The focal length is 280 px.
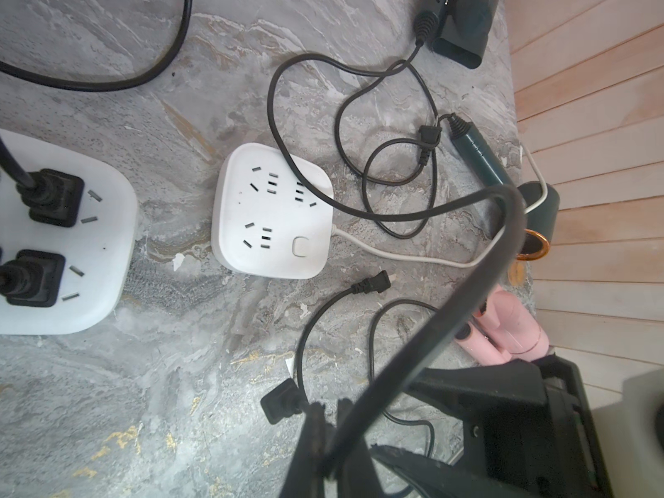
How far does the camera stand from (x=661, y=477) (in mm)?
97

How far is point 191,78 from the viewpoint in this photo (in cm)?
22.2

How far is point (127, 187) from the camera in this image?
172mm

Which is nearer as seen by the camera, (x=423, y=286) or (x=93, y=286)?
(x=93, y=286)

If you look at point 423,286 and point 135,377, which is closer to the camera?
point 135,377

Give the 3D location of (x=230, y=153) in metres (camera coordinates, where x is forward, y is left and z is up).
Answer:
(0.213, 0.077, 0.067)

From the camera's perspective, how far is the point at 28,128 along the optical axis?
0.556 ft

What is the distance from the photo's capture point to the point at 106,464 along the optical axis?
181mm

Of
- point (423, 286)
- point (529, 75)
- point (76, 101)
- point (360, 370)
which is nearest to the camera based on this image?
point (76, 101)

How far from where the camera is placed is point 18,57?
168 millimetres

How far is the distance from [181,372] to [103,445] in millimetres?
58

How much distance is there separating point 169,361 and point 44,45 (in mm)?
207

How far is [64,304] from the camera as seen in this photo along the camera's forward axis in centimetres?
15.1

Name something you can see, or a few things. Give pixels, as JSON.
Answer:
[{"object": "black cord", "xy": [436, 328]}]

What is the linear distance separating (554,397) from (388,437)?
22.2 cm

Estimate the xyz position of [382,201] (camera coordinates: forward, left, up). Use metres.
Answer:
(0.332, -0.059, 0.052)

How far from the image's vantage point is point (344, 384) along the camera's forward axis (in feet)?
0.956

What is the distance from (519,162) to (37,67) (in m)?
0.651
